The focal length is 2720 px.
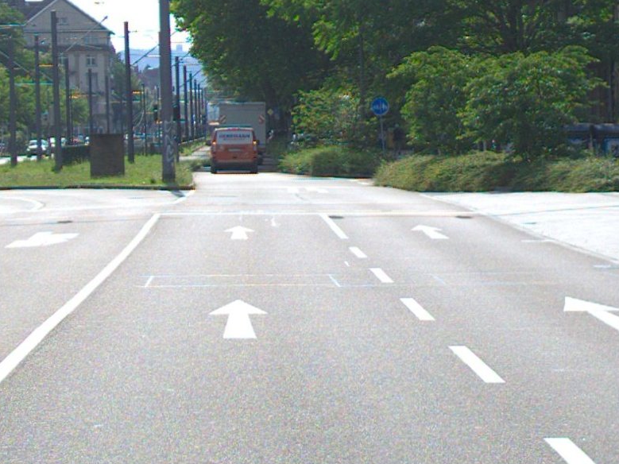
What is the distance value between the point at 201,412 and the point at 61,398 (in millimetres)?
1179

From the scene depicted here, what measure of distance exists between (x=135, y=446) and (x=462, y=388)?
3.33m

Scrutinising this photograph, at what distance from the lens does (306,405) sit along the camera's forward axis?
1505 cm

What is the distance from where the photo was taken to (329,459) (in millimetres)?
12613

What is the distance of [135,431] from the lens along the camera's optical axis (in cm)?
1386

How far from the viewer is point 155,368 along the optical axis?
17.5m

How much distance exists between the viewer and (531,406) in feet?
49.1

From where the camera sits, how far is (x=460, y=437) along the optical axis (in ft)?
44.1

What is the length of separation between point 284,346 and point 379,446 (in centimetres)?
629

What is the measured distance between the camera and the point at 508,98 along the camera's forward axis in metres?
66.3

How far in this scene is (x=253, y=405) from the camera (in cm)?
1502

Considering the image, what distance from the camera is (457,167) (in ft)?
228

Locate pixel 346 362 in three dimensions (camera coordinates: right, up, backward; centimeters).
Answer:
(25, -85, -1797)

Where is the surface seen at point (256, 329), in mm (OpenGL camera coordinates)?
(-417, -751, -21223)

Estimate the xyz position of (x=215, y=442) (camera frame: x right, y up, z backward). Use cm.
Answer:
(-46, -102, -1333)

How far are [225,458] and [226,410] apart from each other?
2114mm
